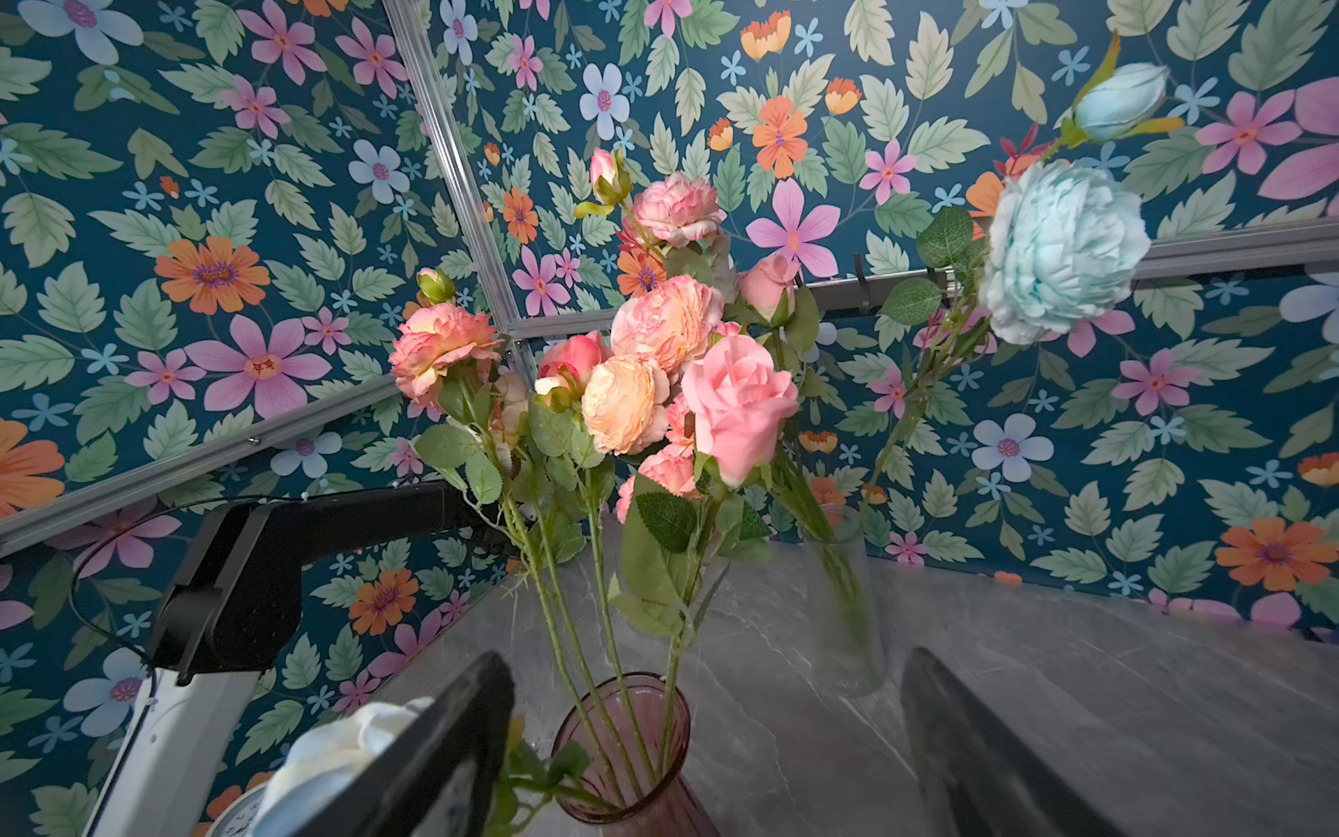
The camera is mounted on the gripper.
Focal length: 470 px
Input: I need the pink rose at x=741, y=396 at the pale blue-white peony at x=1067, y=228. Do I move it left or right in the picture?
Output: Right
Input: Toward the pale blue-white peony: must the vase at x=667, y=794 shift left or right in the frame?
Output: Right
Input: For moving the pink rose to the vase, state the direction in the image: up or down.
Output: Down
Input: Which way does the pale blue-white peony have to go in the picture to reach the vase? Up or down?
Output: Down
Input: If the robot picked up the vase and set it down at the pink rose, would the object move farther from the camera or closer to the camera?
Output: Closer
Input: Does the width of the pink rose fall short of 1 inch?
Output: Nope
